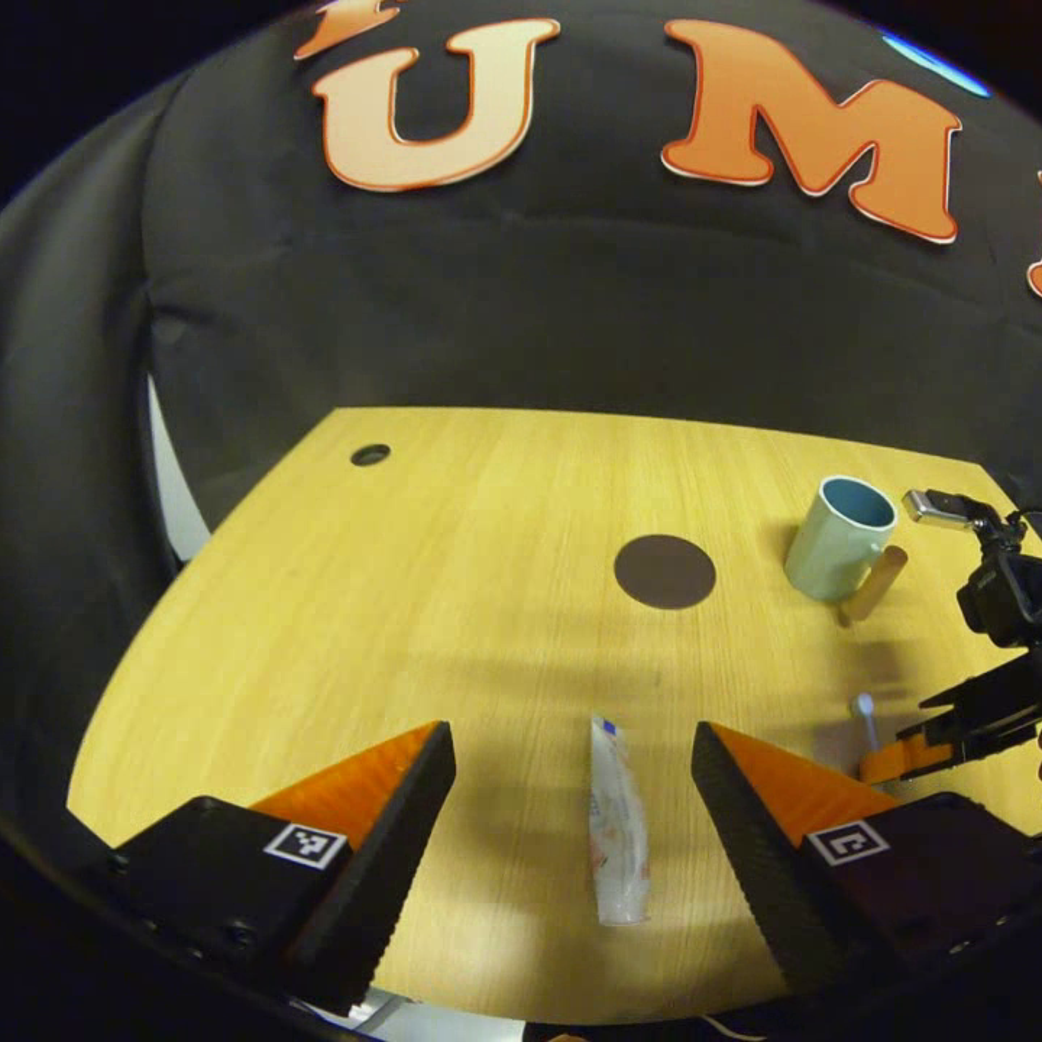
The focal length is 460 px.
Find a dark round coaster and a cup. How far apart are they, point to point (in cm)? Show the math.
Dark round coaster: pixel (663, 566), depth ≈ 43.1 cm
Cup: pixel (850, 523), depth ≈ 33.2 cm
Offset in the image plane ≈ 14.9 cm
Depth offset = 43.1 - 33.2 = 9.9 cm
Straight-line distance = sqrt(offset in the image plane^2 + depth offset^2) = sqrt(14.9^2 + 9.9^2) = 17.9 cm
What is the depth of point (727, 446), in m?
0.614
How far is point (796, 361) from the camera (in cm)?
54.9
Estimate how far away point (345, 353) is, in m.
0.603
